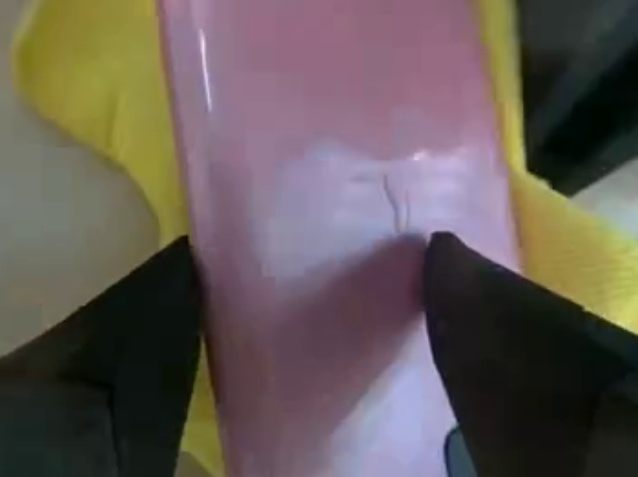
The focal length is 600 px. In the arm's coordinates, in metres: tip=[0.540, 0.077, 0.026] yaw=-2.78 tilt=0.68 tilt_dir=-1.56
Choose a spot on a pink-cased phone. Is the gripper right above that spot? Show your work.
Pink-cased phone: pixel (341, 161)
Spot straight below the gripper: (331, 268)
Offset right in the picture ≈ -0.002 m
Offset up in the picture ≈ 0.018 m
Picture right, in the arm's axes = (cos(yaw), sin(yaw)) = (cos(-2.78), sin(-2.78)) = (-0.935, -0.354)
Picture up, in the arm's axes = (-sin(yaw), cos(yaw)) = (0.354, -0.935)
Move = offset right × picture right + offset up × picture up = -0.002 × (-0.935, -0.354) + 0.018 × (0.354, -0.935) = (0.008, -0.016) m
Goal = tip + move = (0.540, 0.077) + (0.008, -0.016) = (0.548, 0.061) m
Length of the move = √(0.008² + (-0.016)²) = 0.018 m
Lined up (within 0.02 m)? 0.018 < 0.02, so yes
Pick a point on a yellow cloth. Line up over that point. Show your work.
Yellow cloth: pixel (90, 84)
Spot straight below the gripper: (331, 268)
Offset right in the picture ≈ -0.046 m
Offset up in the picture ≈ 0.037 m
Picture right, in the arm's axes = (cos(yaw), sin(yaw)) = (cos(-2.78), sin(-2.78)) = (-0.935, -0.354)
Picture up, in the arm's axes = (-sin(yaw), cos(yaw)) = (0.354, -0.935)
Move = offset right × picture right + offset up × picture up = -0.046 × (-0.935, -0.354) + 0.037 × (0.354, -0.935) = (0.056, -0.018) m
Goal = tip + move = (0.540, 0.077) + (0.056, -0.018) = (0.596, 0.059) m
Length of the move = √(0.056² + (-0.018)²) = 0.059 m
Already lined up (within 0.02 m)? 0.059 ≥ 0.02, so no
